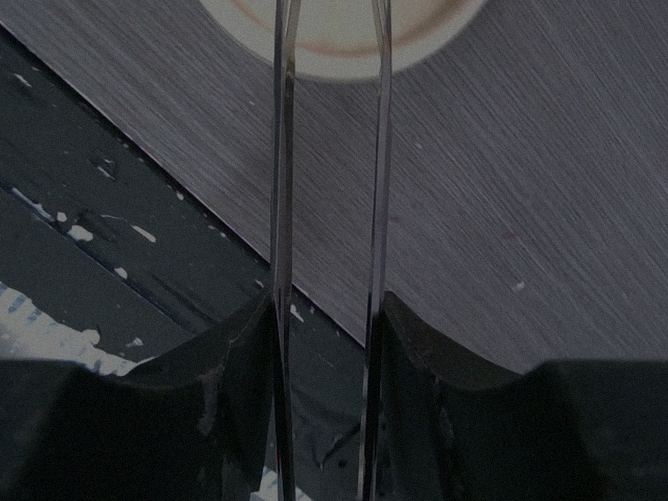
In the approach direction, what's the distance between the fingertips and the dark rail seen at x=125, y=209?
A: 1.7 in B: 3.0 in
B
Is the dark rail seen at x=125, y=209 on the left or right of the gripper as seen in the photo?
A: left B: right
A
